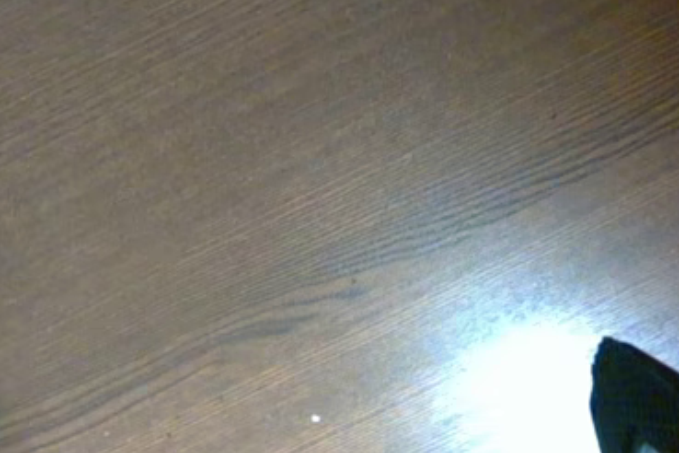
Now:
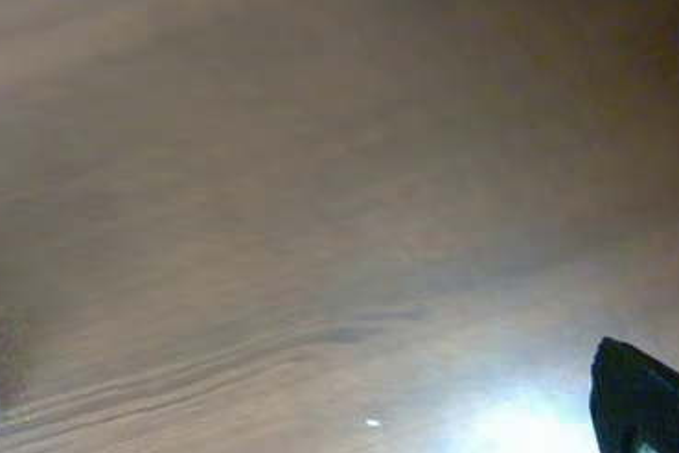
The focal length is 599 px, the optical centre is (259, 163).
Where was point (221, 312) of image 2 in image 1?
[123, 321]
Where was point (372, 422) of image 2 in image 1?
[313, 418]
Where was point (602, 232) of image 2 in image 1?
[563, 166]
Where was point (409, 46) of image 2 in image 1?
out of view
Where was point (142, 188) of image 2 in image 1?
[3, 189]
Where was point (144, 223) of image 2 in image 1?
[13, 231]
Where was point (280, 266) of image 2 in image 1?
[184, 258]
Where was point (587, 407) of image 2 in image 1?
on the gripper
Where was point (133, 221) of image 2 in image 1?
out of view
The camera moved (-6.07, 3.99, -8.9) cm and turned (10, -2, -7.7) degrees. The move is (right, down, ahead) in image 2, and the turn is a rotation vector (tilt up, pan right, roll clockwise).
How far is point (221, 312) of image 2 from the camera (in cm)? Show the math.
Match in image 1: (123, 321)
Lens distortion: small
Without the rotation = (123, 321) rotated by (-10, 2, 7.7) degrees = (109, 417)
Disparity in x = 109 - 221 = -112 px
Pixels from centre = 109 - 259 = -150 px
Depth = (focal length * move right - pixels from centre * move ahead) / disparity = (599 * (-6.07) - (-150) * (-8.9)) / (-112) = (-3635.93 - 1335) / (-112) = -4970.93 / (-112) = 44.4 cm
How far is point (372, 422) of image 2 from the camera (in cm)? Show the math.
Match in image 1: (313, 418)
Lens distortion: small
Without the rotation = (313, 418) rotated by (-10, 2, 7.7) degrees = (295, 561)
Disparity in y = 561 - 422 = 139 px
Pixels from centre = 561 - 163 = 398 px
Depth = (focal length * move down - pixels from centre * move ahead) / disparity = (599 * 3.99 - 398 * (-8.9)) / 139 = (2390.01 - (-3542.2)) / 139 = 5932.21 / 139 = 42.7 cm
